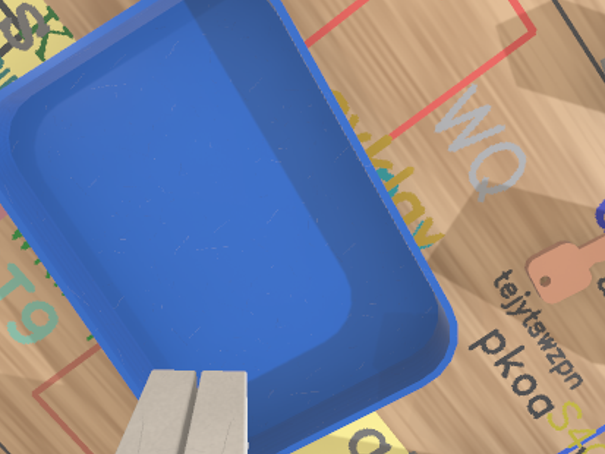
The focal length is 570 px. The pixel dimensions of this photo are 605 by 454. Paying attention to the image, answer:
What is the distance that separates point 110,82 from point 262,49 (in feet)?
0.168

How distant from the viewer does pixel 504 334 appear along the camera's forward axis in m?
0.209

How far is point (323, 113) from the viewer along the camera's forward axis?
18.5 cm

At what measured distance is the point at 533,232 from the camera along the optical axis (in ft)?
0.652

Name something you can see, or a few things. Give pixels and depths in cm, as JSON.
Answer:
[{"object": "tray", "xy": [219, 211], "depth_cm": 19.4}, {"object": "key", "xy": [577, 261], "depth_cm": 19.8}]

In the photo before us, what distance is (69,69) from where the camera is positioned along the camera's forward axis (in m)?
0.179

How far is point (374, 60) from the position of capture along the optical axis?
0.603 feet

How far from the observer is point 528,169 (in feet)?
0.633

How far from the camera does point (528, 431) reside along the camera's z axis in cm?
21.9

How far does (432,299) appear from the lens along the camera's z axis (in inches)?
7.95

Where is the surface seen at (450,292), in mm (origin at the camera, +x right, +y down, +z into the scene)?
(53, 23, 204)

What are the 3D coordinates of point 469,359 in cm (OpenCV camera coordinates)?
(6.1, 4.8, 21.1)

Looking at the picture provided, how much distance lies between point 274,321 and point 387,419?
0.059 m

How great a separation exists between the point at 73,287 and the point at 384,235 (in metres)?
0.105
